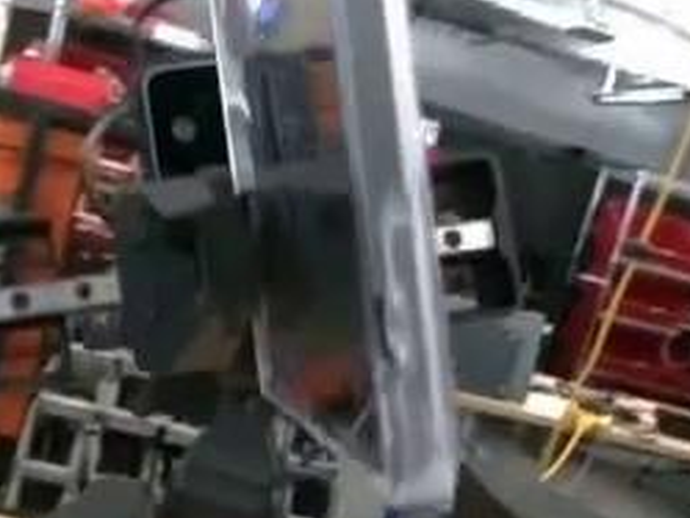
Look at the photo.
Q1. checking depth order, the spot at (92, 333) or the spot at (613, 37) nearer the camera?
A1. The spot at (92, 333).

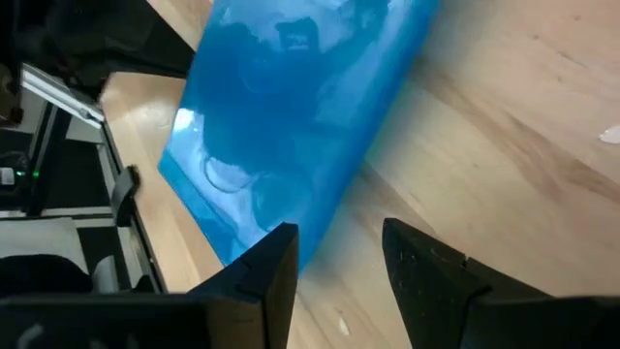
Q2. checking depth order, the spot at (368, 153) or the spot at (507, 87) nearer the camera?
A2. The spot at (507, 87).

